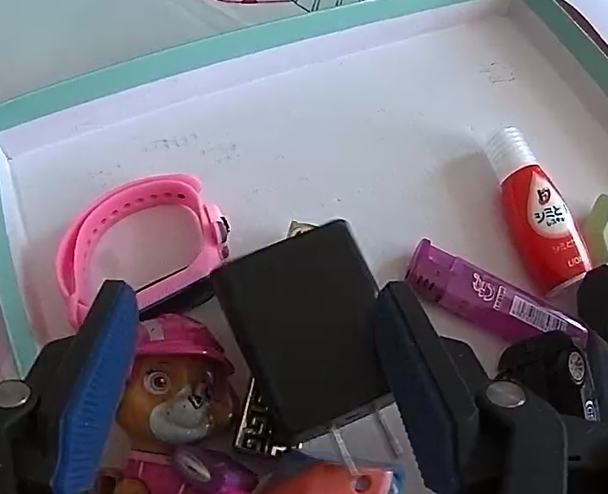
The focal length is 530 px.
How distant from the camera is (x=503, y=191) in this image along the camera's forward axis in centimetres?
21.2

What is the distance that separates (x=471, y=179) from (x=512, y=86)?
7.0 cm

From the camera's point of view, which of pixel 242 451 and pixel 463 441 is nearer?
pixel 463 441

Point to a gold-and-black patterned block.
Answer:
[260, 424]

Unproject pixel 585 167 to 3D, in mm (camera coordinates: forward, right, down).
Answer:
(237, 142, -34)

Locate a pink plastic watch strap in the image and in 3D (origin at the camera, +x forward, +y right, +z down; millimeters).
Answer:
[139, 234], at (186, -59, -4)

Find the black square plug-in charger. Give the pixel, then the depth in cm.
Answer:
[303,329], 13.8 cm

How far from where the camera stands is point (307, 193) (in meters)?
0.205

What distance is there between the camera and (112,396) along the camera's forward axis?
0.094 metres

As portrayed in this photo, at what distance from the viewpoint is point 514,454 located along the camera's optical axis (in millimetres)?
70

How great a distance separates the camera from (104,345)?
0.093m

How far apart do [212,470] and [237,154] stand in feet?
0.407

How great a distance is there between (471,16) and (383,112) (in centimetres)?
9.3

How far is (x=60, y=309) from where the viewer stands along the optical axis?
170mm

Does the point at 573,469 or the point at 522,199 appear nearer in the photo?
the point at 573,469

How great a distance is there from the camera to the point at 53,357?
0.088 metres

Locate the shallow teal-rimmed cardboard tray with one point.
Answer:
(485, 90)

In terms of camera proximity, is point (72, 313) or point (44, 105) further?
point (44, 105)

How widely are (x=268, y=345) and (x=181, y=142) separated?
0.105 meters

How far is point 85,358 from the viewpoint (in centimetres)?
8.7

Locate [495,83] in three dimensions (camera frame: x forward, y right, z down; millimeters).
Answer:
(250, 100, -80)
